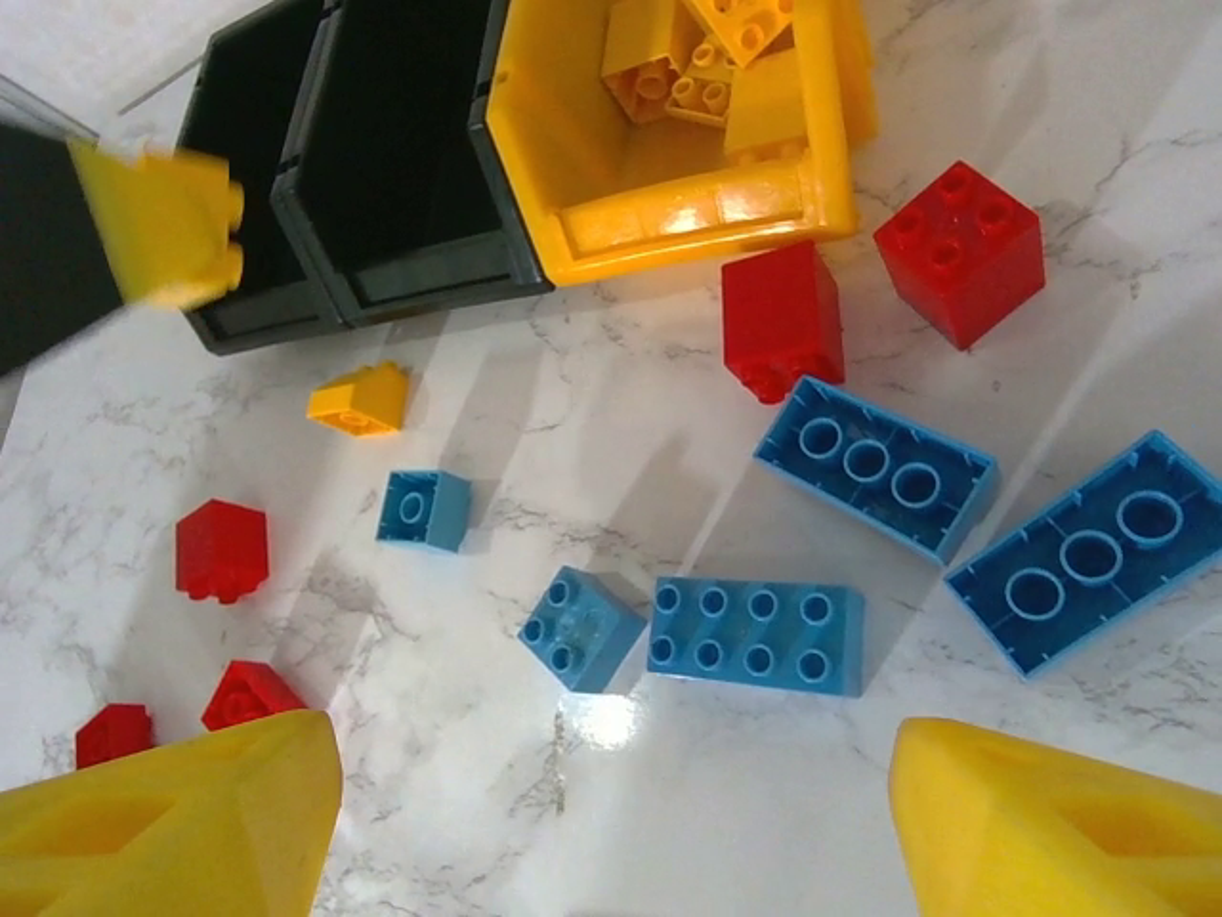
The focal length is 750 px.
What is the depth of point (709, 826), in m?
0.235
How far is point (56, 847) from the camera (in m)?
0.067
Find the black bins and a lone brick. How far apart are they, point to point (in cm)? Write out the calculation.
Black bins: pixel (411, 153), depth ≈ 38.5 cm
Lone brick: pixel (359, 400), depth ≈ 34.8 cm
Offset in the image plane ≈ 13.1 cm
Depth offset = 38.5 - 34.8 = 3.7 cm
Straight-line distance = √(offset in the image plane² + depth offset²) = √(13.1² + 3.7²) = 13.6 cm
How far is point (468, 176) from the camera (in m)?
0.389
